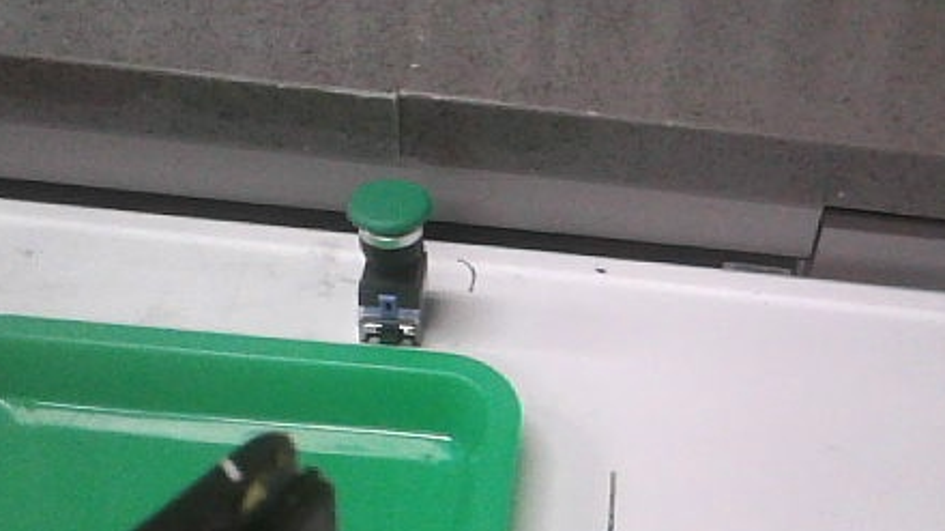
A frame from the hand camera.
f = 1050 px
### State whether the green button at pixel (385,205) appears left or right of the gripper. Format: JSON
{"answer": "left"}

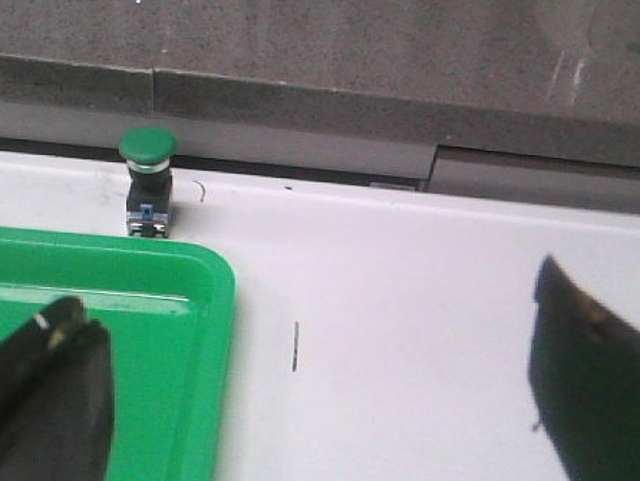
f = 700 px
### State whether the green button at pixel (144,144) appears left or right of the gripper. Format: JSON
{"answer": "left"}

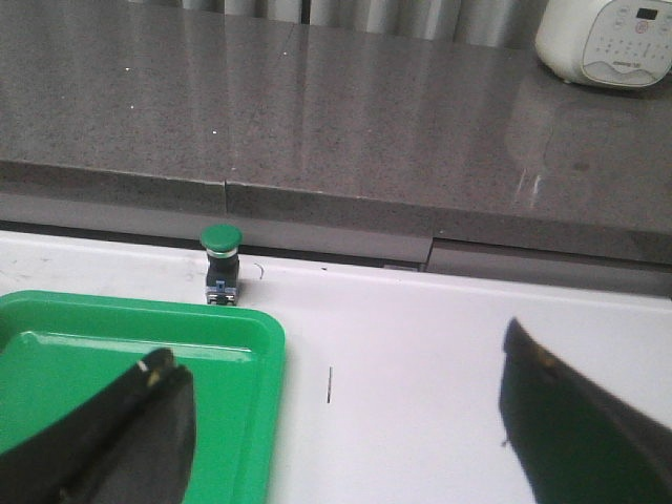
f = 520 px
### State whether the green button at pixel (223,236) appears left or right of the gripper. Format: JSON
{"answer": "left"}

